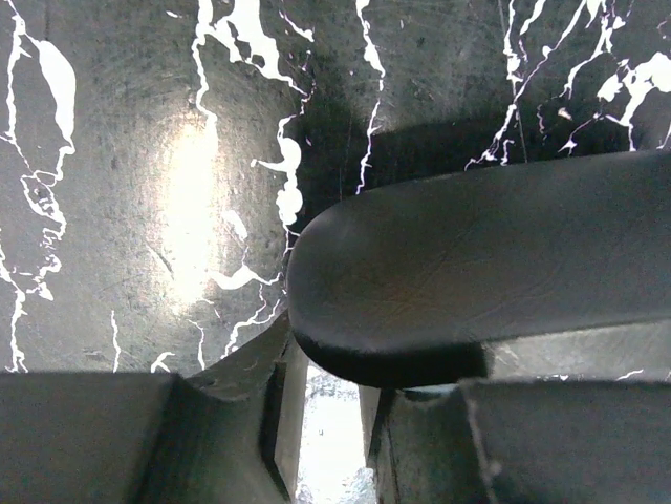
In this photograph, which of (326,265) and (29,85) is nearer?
(326,265)

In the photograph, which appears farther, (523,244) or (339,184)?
(339,184)

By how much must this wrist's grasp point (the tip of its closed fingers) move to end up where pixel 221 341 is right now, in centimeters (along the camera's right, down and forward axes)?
(-4.2, 1.4, 0.8)

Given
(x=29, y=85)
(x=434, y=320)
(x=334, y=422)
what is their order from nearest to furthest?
(x=434, y=320) < (x=29, y=85) < (x=334, y=422)

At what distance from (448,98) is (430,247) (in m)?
0.07

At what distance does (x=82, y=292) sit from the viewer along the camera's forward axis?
14.5cm

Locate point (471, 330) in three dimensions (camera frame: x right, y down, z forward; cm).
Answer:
(2.5, 1.4, 7.7)

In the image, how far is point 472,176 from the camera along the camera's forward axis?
0.328ft

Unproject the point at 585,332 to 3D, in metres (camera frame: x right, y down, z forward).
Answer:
(0.045, 0.014, 0.074)

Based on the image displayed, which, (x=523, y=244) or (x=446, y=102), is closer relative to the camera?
(x=523, y=244)

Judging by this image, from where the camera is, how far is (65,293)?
5.70 inches

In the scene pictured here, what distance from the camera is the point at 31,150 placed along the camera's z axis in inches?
4.92

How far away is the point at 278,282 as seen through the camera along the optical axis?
5.87 inches

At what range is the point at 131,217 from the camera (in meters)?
0.14

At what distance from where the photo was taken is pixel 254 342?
10.0 centimetres

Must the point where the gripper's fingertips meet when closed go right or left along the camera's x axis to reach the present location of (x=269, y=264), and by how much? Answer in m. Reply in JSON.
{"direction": "left", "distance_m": 0.022}

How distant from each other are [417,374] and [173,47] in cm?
11.1

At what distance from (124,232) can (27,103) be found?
0.05m

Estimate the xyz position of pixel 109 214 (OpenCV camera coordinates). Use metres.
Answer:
(-0.075, -0.014, 0.135)

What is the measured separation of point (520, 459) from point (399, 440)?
36 millimetres

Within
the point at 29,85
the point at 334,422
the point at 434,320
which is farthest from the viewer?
the point at 334,422

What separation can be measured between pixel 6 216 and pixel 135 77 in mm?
65

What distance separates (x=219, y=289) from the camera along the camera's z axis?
0.487ft

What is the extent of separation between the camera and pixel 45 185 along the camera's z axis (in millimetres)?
130

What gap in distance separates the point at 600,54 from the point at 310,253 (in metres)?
0.11

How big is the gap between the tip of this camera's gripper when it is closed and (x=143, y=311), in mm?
69

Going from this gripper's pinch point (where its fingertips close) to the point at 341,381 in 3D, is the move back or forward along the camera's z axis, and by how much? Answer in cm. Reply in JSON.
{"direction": "forward", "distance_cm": 1.9}
